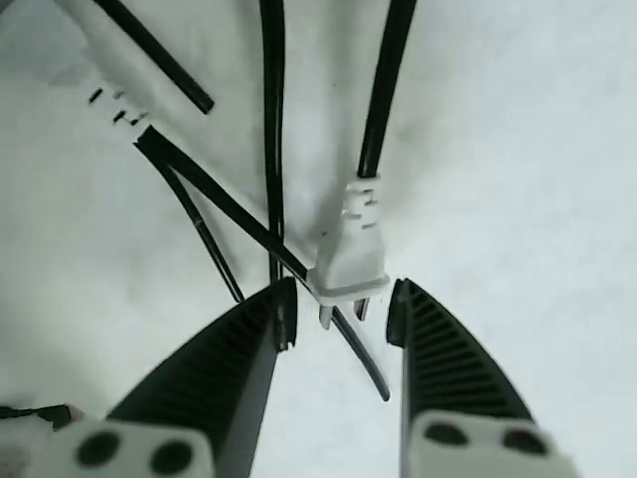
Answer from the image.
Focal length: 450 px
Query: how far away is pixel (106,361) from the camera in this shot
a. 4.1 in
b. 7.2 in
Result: b. 7.2 in
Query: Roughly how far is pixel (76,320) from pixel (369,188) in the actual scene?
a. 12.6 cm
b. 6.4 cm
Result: a. 12.6 cm
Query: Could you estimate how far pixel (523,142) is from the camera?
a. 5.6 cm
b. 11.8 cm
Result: b. 11.8 cm
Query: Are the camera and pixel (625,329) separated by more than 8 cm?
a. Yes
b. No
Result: a. Yes
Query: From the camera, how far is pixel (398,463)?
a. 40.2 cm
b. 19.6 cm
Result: b. 19.6 cm
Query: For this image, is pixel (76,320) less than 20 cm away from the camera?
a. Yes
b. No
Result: a. Yes
